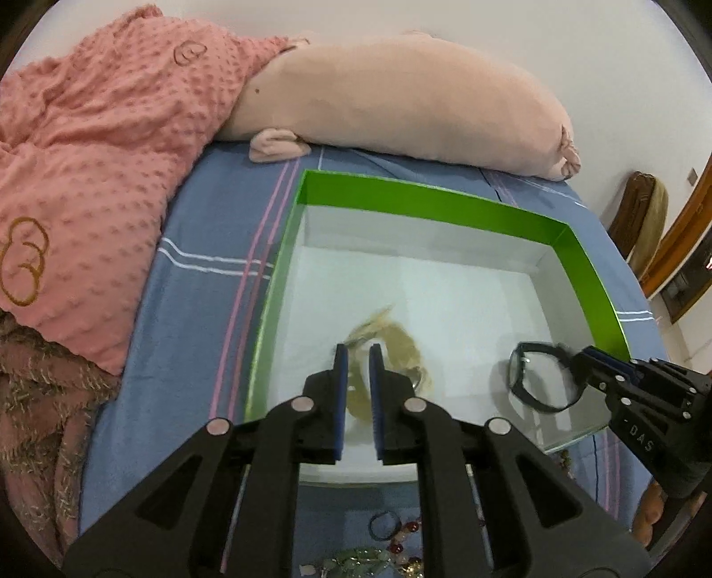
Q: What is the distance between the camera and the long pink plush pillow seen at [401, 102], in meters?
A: 0.303m
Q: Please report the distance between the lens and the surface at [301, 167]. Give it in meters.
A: 0.334m
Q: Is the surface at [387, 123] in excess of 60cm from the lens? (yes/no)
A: no
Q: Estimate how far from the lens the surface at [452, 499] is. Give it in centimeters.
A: 4.3cm
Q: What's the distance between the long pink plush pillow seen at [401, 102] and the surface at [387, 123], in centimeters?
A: 3.7cm
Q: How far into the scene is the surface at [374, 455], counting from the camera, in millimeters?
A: 145mm
